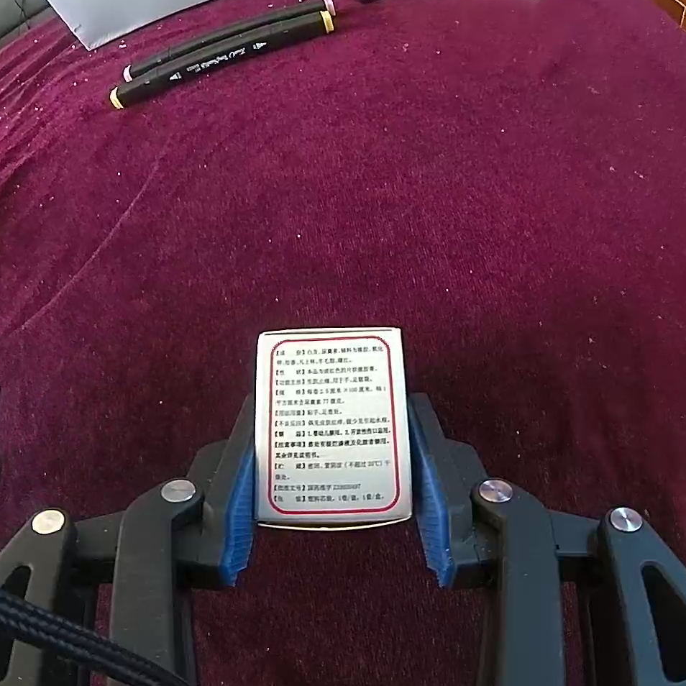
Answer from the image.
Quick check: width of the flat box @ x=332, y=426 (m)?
Roughly 0.034 m.
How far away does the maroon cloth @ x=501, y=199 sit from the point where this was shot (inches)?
Roughly 6.0 in.
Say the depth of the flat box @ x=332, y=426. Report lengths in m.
Roughly 0.093 m.
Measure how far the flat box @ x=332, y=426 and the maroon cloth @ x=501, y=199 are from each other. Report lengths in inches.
Roughly 4.2 in.
